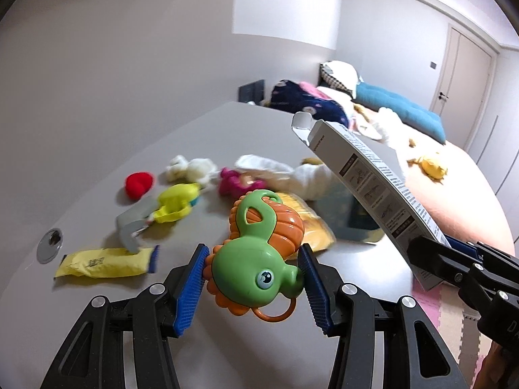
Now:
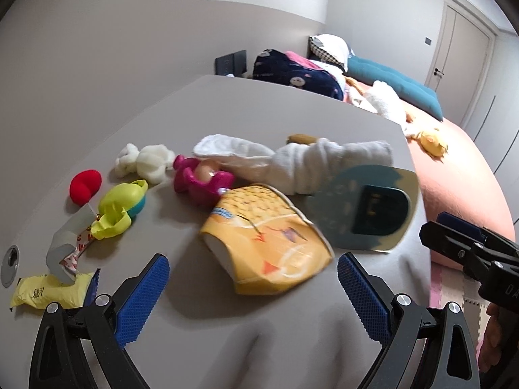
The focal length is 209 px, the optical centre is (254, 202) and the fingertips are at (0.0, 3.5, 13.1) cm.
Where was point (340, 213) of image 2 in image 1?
[338, 212]
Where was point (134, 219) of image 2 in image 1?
[192, 210]
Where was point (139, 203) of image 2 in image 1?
[196, 198]
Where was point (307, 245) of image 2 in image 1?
[313, 231]
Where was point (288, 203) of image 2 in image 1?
[304, 204]
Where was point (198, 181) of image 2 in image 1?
[241, 186]
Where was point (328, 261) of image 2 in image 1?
[329, 244]
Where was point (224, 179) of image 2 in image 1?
[260, 187]
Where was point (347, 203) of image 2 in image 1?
[343, 204]
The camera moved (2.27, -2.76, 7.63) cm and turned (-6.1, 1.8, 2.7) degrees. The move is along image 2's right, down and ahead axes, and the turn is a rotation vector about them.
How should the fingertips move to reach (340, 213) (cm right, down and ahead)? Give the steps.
Match in image 1: (338, 212)
Lens distortion: small
Without the rotation = (338, 212) rotated by (6.1, -1.8, -2.7) degrees = (330, 186)
Parallax in y = 186 − 213 = -27 px
Pixels from centre = 186 − 202 = -16 px
Depth = (focal length × move down − pixels from centre × move ahead) ÷ parallax = (209 × (-2.76) − (-16) × 7.63) ÷ (-27) = (-576.84 − (-122.08)) ÷ (-27) = -454.76 ÷ (-27) = 16.8 cm
Right of the camera ≈ 7.4 cm
Down from the camera ≈ 1.0 cm
Offset = (right, down, depth) − fingertips = (7.4, 1.0, 16.8) − (0.0, 3.5, 13.1) = (7.4, -2.5, 3.7) cm
Would the fingertips close on that exact spot? no
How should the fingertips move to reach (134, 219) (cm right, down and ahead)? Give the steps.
Match in image 1: (192, 210)
Lens distortion: too large to triangulate
Estimated depth ≈ 18.3 cm
Right of the camera ≈ -11.9 cm
Down from the camera ≈ 1.7 cm
Offset = (right, down, depth) − fingertips = (-11.9, 1.7, 18.3) − (0.0, 3.5, 13.1) = (-11.9, -1.8, 5.2) cm
Would the fingertips close on that exact spot? no
